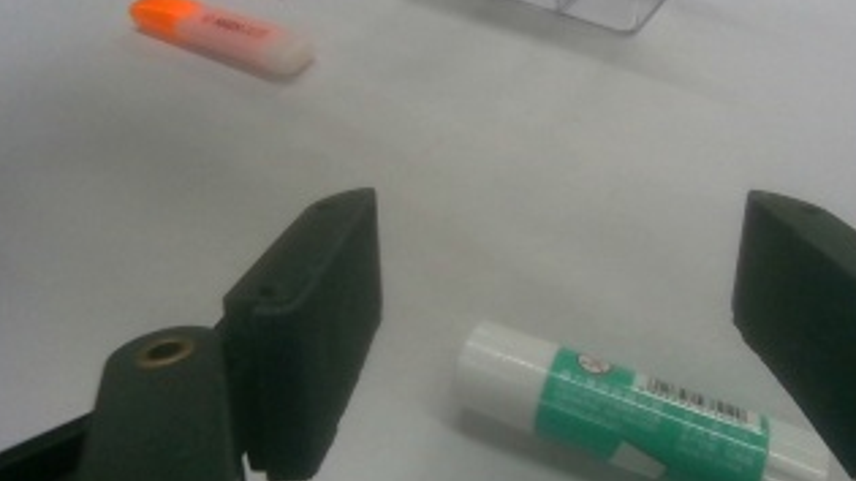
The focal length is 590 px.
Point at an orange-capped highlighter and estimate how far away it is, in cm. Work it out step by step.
Pixel: (180, 17)
Edge pixels: (214, 53), (228, 12)
Apparent size = sqrt((228 - 214)^2 + (53 - 12)^2) = 43 px
True size: about 2.4 cm
Depth = focal length * true size / apparent size = 590 * 2.4 / 43 = 32.9 cm
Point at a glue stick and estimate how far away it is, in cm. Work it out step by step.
Pixel: (650, 425)
Edge pixels: (627, 468), (658, 381)
Apparent size = sqrt((658 - 627)^2 + (468 - 381)^2) = 92 px
True size: about 2.3 cm
Depth = focal length * true size / apparent size = 590 * 2.3 / 92 = 14.8 cm
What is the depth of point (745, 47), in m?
0.288
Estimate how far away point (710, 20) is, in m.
0.306
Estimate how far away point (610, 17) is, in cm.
29.9
